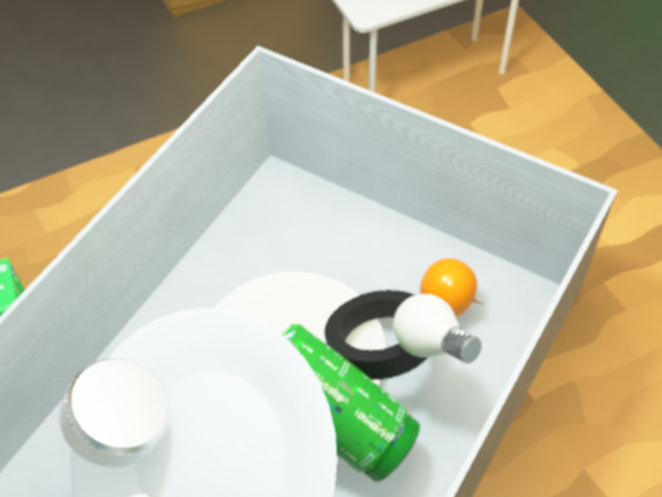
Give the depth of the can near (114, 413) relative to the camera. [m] 0.706 m
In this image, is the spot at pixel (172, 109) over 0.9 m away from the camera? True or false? true
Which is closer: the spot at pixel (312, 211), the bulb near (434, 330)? the bulb near (434, 330)
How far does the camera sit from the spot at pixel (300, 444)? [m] 0.706 m
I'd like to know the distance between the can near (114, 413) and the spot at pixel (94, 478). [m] 0.086 m
